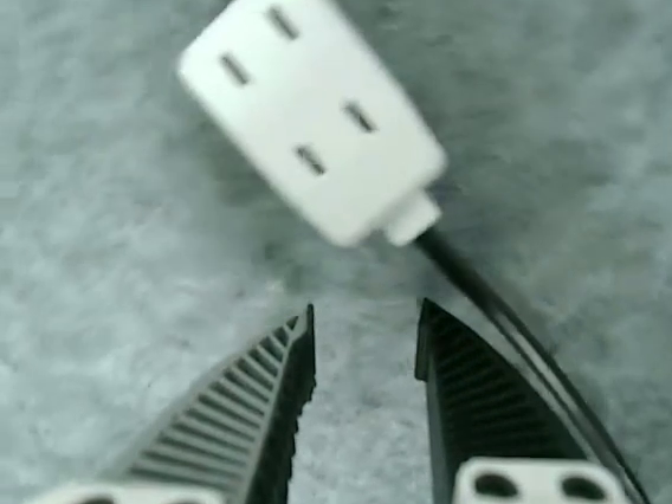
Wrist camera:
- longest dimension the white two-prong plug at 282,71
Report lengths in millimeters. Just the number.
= 56
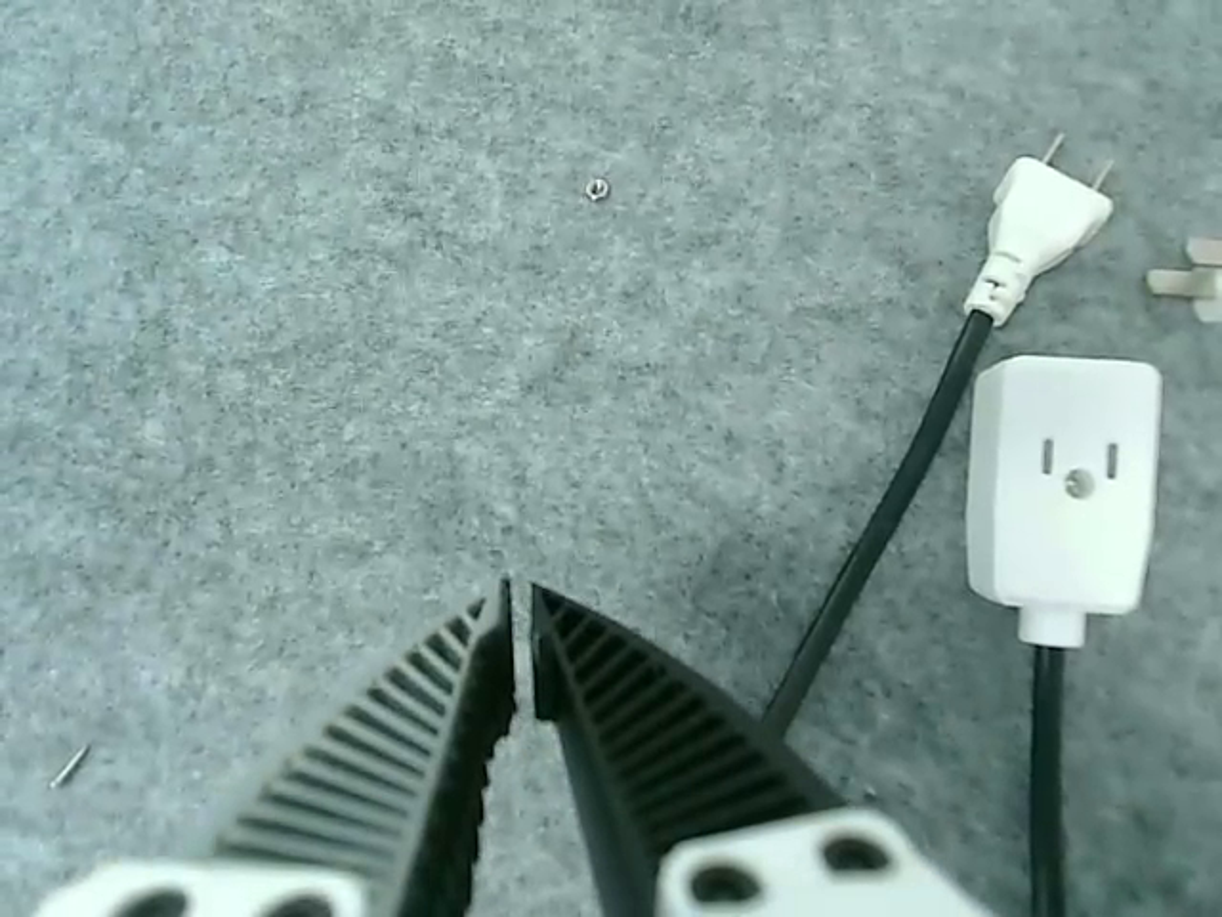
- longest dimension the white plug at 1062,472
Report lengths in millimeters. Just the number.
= 56
